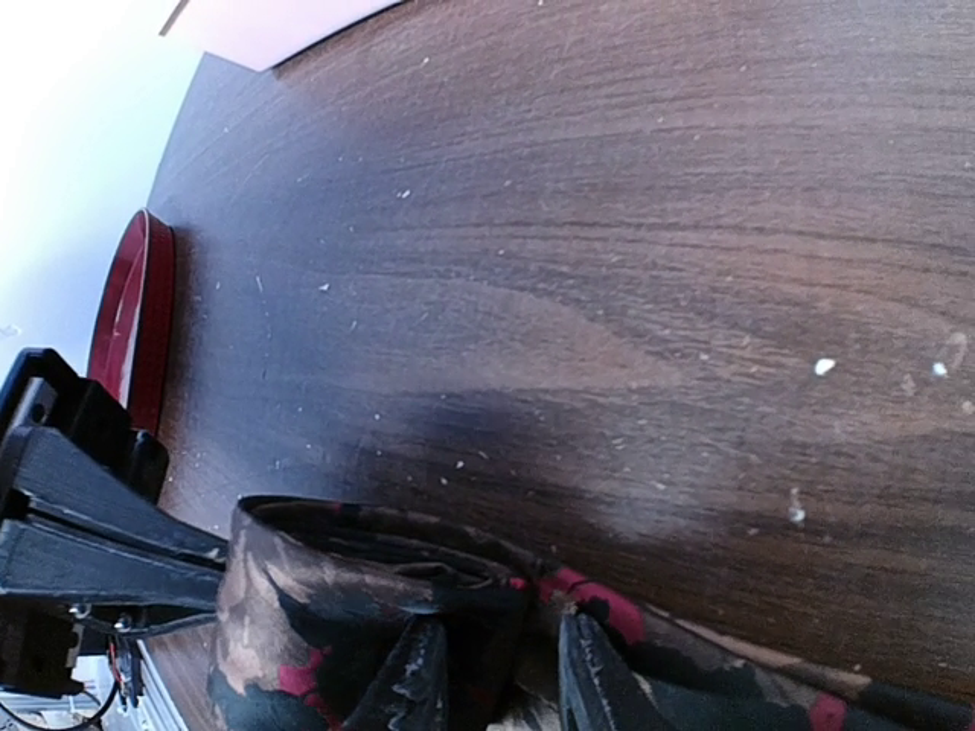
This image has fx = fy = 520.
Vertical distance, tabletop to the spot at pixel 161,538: 6.1 cm
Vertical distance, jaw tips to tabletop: 1.5 cm
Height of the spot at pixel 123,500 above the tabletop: 6.9 cm
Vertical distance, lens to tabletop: 9.5 cm
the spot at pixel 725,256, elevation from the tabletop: 0.0 cm
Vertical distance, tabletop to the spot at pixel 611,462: 0.0 cm
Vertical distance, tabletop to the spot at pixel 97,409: 7.0 cm
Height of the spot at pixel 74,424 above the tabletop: 7.9 cm
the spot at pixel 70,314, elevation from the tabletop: 5.9 cm
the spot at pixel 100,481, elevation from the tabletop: 7.5 cm
